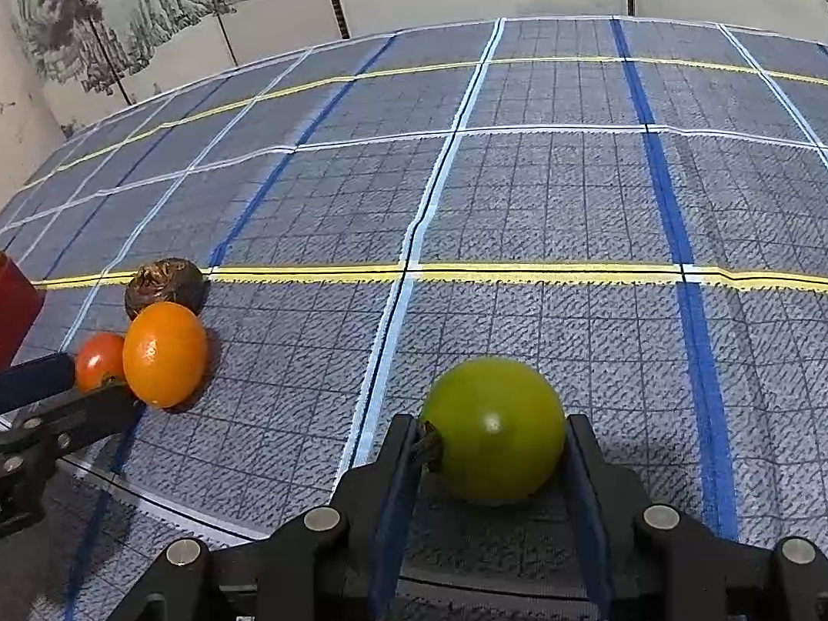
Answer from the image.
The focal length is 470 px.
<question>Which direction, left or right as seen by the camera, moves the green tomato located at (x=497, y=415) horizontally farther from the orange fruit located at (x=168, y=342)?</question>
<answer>Right</answer>
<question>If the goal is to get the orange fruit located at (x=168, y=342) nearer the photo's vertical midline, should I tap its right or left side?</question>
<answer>Left</answer>
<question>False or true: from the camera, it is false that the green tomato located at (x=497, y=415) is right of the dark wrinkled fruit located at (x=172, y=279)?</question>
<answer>False</answer>
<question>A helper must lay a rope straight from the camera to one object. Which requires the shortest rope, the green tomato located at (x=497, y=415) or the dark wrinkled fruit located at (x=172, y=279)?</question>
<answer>The green tomato</answer>
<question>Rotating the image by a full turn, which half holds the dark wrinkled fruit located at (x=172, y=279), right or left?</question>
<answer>Left</answer>
